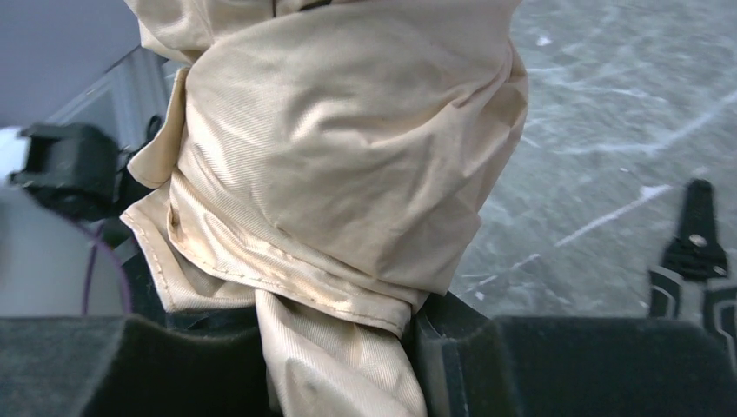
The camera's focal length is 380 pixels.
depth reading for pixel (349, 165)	7.2 centimetres
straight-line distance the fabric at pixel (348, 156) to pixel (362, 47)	1.9 centimetres
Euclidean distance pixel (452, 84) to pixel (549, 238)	28.7 centimetres
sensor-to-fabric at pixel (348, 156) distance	7.1 centimetres
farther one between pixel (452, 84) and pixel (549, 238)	Pixel (549, 238)
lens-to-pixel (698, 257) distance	27.7 centimetres
